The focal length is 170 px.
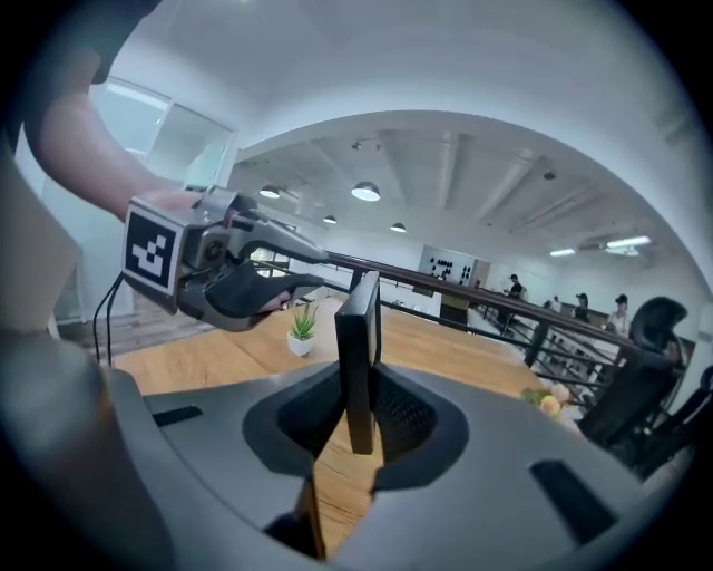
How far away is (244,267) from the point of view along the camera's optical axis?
0.488 feet

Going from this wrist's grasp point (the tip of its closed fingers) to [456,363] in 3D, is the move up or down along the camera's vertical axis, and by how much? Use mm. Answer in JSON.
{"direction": "down", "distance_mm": 212}

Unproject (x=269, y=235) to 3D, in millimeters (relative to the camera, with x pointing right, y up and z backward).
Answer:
(-84, 42, -144)

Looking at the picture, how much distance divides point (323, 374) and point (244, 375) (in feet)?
0.94

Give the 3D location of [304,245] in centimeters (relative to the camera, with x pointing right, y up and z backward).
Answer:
(-5.4, 3.5, -16.2)

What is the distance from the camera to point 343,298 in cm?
92.2

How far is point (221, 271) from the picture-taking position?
0.12 metres

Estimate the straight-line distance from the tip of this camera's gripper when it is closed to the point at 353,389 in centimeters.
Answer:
2.0

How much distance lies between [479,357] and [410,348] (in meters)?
0.29

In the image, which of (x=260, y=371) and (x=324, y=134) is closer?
(x=260, y=371)

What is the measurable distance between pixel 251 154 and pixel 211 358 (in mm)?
2661

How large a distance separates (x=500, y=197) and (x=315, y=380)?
507.3 centimetres

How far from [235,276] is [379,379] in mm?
146

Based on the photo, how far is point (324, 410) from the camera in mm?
80

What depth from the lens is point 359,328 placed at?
0.285 feet

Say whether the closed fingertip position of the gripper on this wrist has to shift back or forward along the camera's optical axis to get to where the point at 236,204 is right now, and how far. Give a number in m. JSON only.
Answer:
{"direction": "forward", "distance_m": 0.025}

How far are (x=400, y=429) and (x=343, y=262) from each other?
3.621 ft

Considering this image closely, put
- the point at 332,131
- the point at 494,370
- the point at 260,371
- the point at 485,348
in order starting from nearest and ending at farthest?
the point at 260,371
the point at 494,370
the point at 485,348
the point at 332,131

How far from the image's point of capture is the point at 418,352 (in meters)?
0.50

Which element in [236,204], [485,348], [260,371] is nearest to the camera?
[236,204]

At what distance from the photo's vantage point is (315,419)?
0.239 ft

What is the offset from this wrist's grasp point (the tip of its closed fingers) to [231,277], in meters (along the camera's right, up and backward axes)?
(-0.107, 0.056, -0.023)

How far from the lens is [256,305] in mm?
128

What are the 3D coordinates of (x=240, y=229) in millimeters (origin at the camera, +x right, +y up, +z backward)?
(-108, 47, -131)

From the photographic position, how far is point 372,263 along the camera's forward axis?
1096 millimetres

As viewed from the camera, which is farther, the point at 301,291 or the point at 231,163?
the point at 231,163
